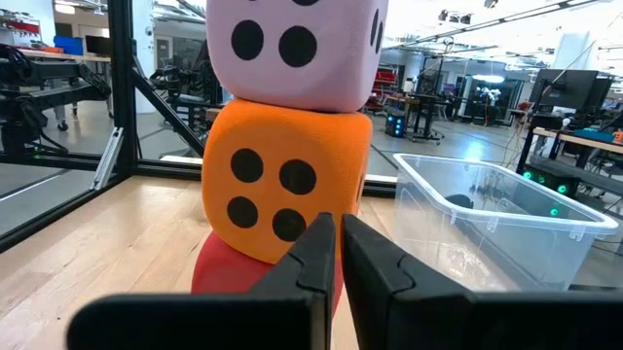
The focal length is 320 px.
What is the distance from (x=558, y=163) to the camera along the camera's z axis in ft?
10.47

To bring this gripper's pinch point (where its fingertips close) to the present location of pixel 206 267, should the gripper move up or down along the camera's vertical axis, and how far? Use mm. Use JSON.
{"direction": "down", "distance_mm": 35}

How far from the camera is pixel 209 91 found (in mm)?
2119

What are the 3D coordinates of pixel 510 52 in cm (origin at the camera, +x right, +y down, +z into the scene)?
(320.4, -191.9, 502.1)

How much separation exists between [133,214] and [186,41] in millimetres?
5074

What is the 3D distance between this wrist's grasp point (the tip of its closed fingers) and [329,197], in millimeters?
34

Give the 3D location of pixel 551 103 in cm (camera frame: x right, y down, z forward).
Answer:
(275.7, -79.2, 358.6)

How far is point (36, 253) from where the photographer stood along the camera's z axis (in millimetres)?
404

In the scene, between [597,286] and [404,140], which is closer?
[597,286]

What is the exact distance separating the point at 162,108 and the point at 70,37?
16.925 ft

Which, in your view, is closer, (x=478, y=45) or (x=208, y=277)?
(x=208, y=277)

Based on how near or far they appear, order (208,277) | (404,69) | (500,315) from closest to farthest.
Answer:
(500,315) < (208,277) < (404,69)

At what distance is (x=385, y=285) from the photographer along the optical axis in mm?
63

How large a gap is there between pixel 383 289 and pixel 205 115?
2.04 meters

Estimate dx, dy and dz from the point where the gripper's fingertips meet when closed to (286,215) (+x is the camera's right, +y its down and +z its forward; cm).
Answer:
(-2.2, 0.2, 4.1)

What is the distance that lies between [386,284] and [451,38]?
6042 mm

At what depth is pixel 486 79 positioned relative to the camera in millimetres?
5263

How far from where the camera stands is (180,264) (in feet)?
1.36

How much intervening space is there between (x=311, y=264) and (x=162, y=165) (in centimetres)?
77.4

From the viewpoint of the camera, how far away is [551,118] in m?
3.42

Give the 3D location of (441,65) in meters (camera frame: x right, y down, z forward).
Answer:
(2.171, -1.778, 5.219)

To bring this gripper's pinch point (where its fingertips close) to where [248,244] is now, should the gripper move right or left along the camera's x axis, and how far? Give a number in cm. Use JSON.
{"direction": "left", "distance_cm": 4.2}

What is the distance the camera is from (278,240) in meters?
0.15

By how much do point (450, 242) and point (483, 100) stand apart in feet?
19.60

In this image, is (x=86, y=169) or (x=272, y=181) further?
(x=86, y=169)

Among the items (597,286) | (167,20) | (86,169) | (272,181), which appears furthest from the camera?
(167,20)

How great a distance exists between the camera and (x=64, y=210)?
0.52m
